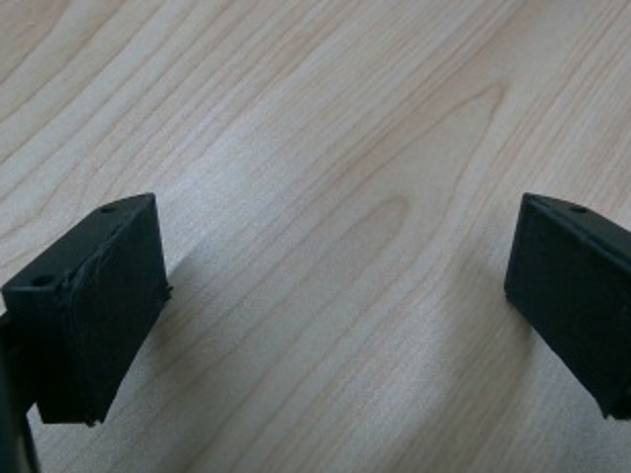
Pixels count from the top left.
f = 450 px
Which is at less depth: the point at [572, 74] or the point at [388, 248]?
The point at [388, 248].
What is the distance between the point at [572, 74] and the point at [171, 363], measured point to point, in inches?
Approx. 5.7 inches.
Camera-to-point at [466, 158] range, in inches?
Approx. 5.0 inches.
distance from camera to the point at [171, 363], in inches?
Approx. 4.0 inches.
